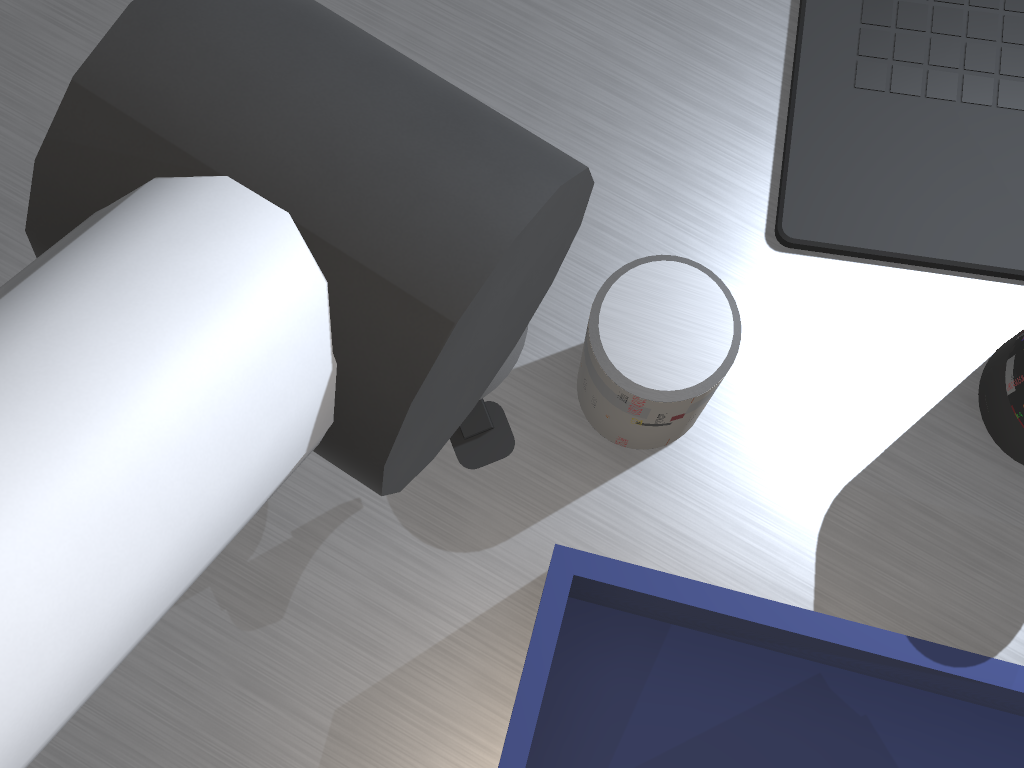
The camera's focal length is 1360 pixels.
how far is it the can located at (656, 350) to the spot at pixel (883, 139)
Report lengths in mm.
226

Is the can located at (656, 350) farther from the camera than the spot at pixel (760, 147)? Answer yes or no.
No.

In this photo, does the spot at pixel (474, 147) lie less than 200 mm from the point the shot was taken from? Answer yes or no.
No.

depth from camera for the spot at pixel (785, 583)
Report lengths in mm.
681

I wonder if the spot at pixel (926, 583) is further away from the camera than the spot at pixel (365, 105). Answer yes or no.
Yes.

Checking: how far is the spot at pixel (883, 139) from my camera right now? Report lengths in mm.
722

